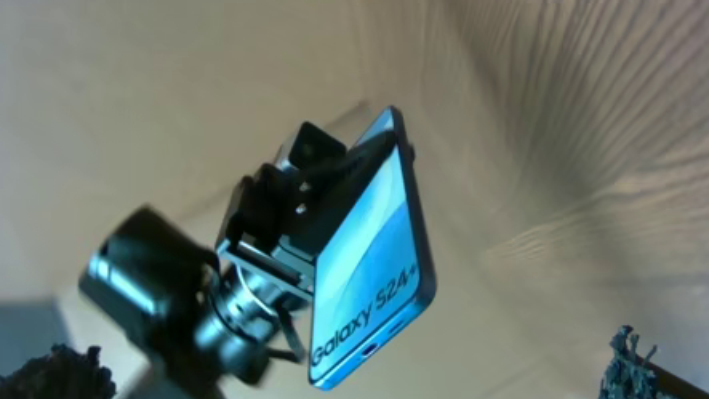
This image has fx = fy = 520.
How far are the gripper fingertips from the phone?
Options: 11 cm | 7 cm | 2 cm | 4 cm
11 cm
